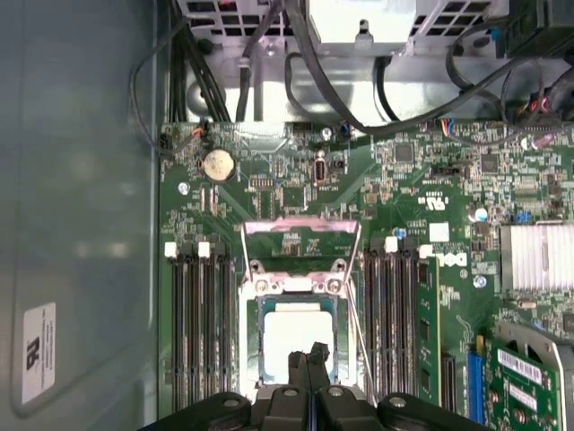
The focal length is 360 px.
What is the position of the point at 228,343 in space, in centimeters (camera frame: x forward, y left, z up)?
(23.0, 3.7, -8.0)

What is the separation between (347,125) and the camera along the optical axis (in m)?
0.220

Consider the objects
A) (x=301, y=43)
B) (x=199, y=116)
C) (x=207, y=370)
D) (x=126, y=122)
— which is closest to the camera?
(x=301, y=43)

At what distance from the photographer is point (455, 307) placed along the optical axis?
9.26 inches

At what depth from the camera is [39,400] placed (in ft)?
0.401

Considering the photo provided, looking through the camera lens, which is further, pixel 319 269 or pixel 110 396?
pixel 319 269

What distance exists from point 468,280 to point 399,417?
0.165 metres

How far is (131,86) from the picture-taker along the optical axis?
197 mm

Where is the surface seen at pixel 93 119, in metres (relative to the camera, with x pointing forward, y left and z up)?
(0.160, 0.087, 0.046)

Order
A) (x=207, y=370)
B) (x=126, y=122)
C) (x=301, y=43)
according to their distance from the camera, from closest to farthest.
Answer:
(x=301, y=43) → (x=126, y=122) → (x=207, y=370)

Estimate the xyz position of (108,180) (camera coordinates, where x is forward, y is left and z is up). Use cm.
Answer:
(17.4, 8.7, 1.9)

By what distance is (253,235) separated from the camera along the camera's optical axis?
0.236 metres

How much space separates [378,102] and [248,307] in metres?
0.170

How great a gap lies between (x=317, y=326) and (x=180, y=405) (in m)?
0.103

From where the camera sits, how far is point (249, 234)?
0.236 meters

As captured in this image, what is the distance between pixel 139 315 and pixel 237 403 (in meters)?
0.129

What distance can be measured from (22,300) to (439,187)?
232 millimetres

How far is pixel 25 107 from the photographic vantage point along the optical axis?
118 millimetres

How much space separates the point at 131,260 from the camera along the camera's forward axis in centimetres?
20.0

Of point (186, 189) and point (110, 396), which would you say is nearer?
point (110, 396)

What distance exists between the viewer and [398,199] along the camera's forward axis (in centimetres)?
23.8

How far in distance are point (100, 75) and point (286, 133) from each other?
11.5 centimetres

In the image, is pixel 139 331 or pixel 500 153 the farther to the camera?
pixel 500 153
